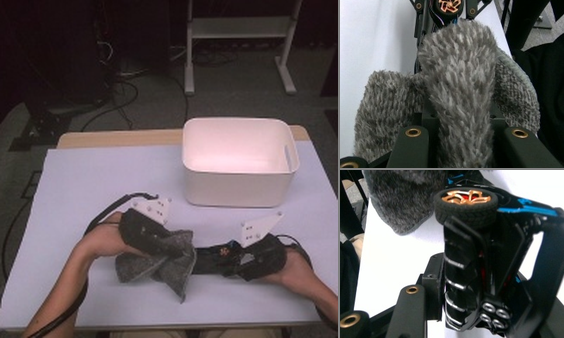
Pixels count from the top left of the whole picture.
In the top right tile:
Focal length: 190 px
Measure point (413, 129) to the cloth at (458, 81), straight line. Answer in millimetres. about 27mm
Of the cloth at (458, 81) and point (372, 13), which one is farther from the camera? point (372, 13)
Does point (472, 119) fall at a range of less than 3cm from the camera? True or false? false
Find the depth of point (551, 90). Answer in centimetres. about 31.5cm
